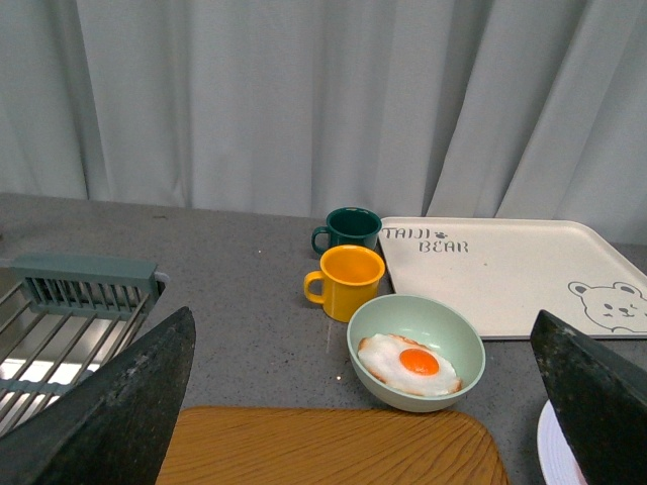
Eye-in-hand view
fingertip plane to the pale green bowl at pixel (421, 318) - 10.6 inches
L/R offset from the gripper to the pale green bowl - 3.9 inches to the right
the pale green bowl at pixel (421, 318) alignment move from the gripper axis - 3.9 inches to the right / 8.6 inches down
